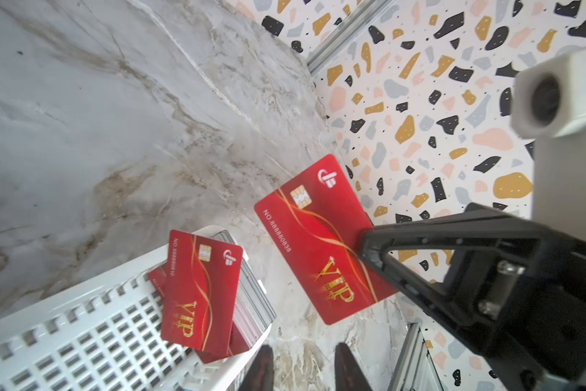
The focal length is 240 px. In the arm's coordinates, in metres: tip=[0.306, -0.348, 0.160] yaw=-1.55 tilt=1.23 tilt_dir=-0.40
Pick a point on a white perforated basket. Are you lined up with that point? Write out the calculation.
White perforated basket: pixel (60, 350)
Going straight down, the gripper lands at: (152, 376)
Error right in the image ≈ -0.057 m
Error up in the image ≈ 0.012 m
Image right, in the arm's axes = (cos(yaw), sin(yaw)) = (cos(-1.55), sin(-1.55)) = (0.021, -1.000)
Image up, in the arm's axes = (-sin(yaw), cos(yaw)) = (1.000, 0.021)
Move = error right × image right + error up × image up = -0.057 × (0.021, -1.000) + 0.012 × (1.000, 0.021) = (0.011, 0.057) m
Goal = tip + move = (0.306, -0.348) + (0.011, 0.057) = (0.317, -0.291) m
Distance to move = √(0.011² + 0.057²) = 0.058 m
Lined up (within 0.02 m)? 0.058 ≥ 0.02, so no
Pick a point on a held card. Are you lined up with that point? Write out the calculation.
Held card: pixel (318, 240)
Going straight down, the gripper lands at: (152, 376)
Error right in the image ≈ 0.018 m
Error up in the image ≈ 0.060 m
Image right, in the arm's axes = (cos(yaw), sin(yaw)) = (cos(-1.55), sin(-1.55)) = (0.021, -1.000)
Image up, in the arm's axes = (-sin(yaw), cos(yaw)) = (1.000, 0.021)
Move = error right × image right + error up × image up = 0.018 × (0.021, -1.000) + 0.060 × (1.000, 0.021) = (0.060, -0.017) m
Goal = tip + move = (0.306, -0.348) + (0.060, -0.017) = (0.366, -0.365) m
Distance to move = √(0.060² + (-0.017)²) = 0.062 m
Lined up (within 0.02 m)? 0.062 ≥ 0.02, so no
